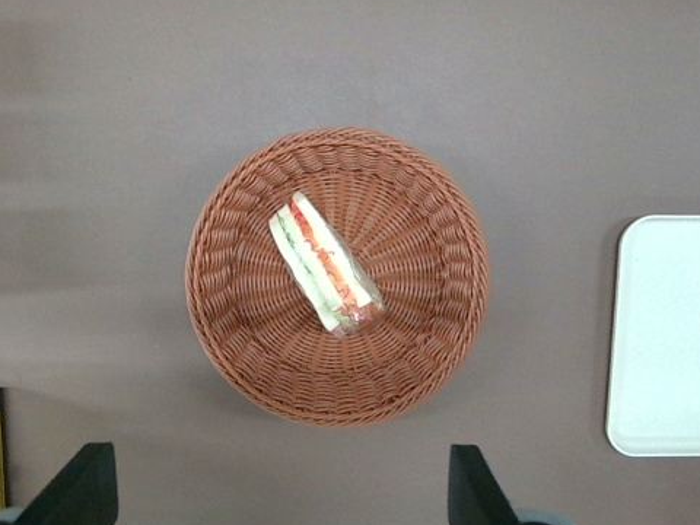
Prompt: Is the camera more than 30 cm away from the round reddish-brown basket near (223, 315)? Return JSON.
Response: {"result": true}

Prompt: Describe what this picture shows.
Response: A wrapped sandwich lies in a round brown woven basket on a grey surface, with part of a white tray-like object on the right and two dark gripper fingers at the bottom.

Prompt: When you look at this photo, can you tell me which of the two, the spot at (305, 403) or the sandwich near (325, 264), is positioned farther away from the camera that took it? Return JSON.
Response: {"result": "spot at (305, 403)"}

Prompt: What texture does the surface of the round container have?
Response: It has a woven, wicker-like texture.

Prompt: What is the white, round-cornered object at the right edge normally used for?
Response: It looks like a tray, which is normally used for holding or carrying things.

